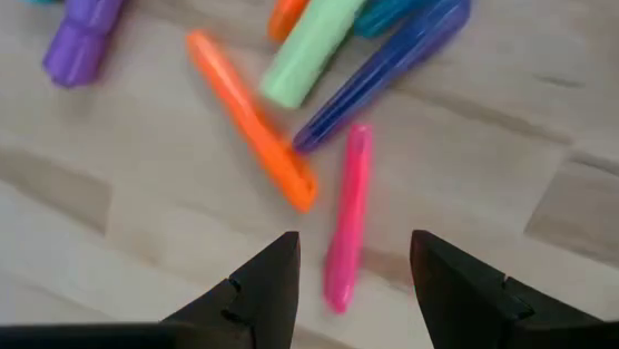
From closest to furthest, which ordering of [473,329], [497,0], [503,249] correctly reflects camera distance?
[473,329] → [497,0] → [503,249]

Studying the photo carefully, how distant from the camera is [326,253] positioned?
0.169m

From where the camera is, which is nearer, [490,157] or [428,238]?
[428,238]

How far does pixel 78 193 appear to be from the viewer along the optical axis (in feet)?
0.624

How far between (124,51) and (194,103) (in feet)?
0.126

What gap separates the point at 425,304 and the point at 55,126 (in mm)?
189

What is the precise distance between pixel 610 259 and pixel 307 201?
12.9cm

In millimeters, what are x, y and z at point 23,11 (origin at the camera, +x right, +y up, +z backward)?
(-129, 73, -169)

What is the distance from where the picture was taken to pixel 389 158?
0.498ft

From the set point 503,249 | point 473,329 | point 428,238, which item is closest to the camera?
point 473,329

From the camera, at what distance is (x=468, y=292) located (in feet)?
0.226

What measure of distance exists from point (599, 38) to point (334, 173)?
110 millimetres

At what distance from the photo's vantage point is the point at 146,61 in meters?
0.163

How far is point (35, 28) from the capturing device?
0.170m

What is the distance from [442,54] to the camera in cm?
13.7

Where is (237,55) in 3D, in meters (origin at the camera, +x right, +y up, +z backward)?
(-0.030, 0.050, -0.153)

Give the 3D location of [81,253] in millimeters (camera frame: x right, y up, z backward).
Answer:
(-125, -44, -201)

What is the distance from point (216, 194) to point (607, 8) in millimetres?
171

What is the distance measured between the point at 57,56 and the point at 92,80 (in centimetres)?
1.8

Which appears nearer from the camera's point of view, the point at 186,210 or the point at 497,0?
the point at 497,0

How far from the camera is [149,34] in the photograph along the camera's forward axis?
6.27 inches

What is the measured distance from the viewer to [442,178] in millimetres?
149

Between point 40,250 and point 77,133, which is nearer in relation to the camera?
point 77,133
